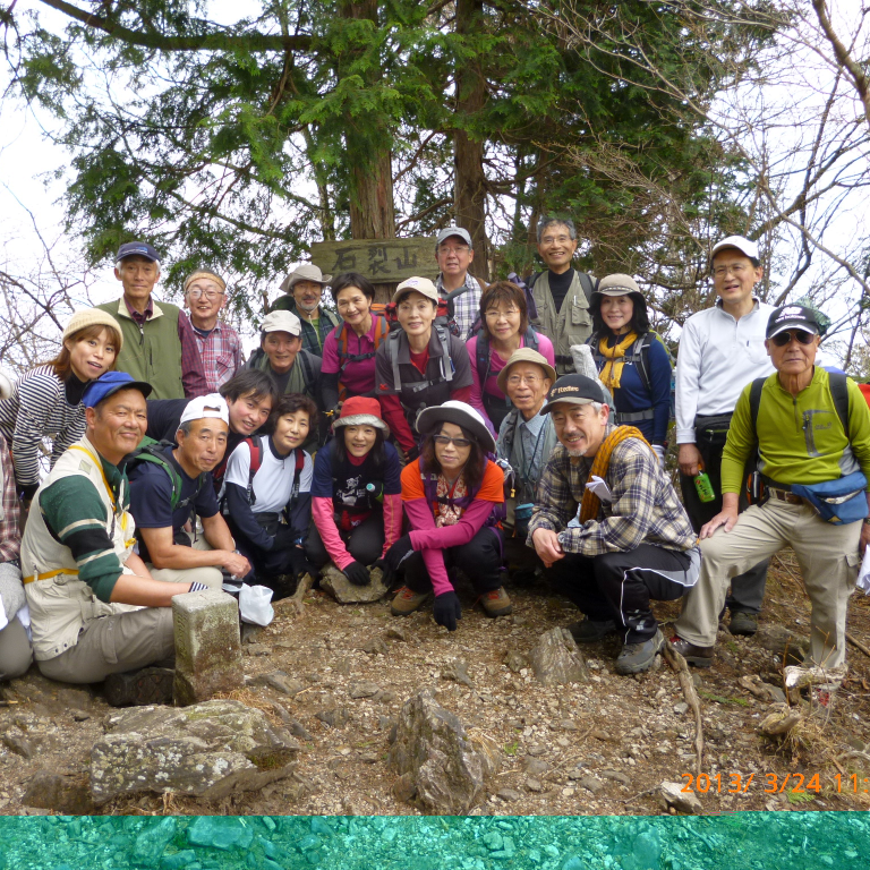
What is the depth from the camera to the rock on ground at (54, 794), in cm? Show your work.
Edges: (22, 800), (94, 806)
Actual size across the line of sight ≈ 27.6 cm
Apparent size = √((94 − 22)² + (806 − 800)²) = 72 px
Focal length ≈ 740 px
Distance from the camera = focal length × actual size / apparent size = 740 × 27.6 / 72 = 283.7 cm
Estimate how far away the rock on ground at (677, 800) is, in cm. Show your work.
Edges: (657, 791), (703, 807)
Actual size across the line of sight ≈ 19.0 cm
Apparent size = √((703 − 657)² + (807 − 791)²) = 49 px
Distance from the camera = focal length × actual size / apparent size = 740 × 19.0 / 49 = 286.9 cm
